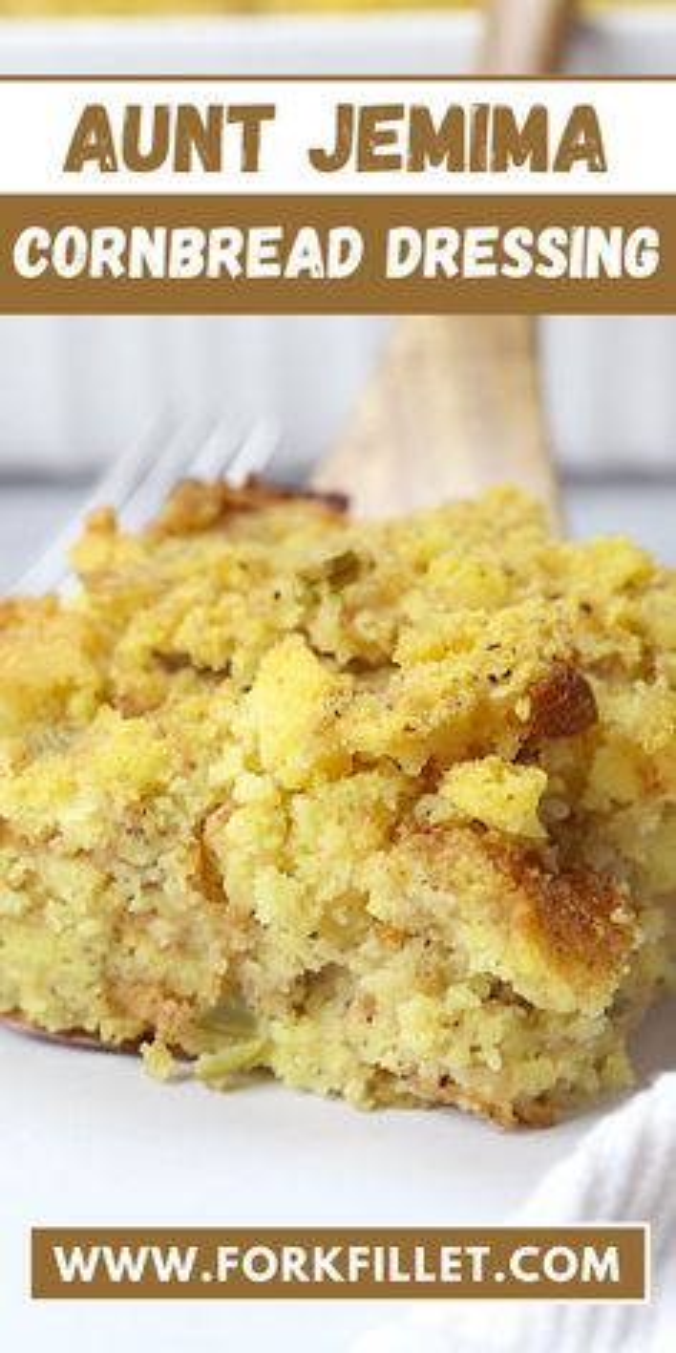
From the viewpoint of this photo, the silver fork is 61.4 centimeters away.
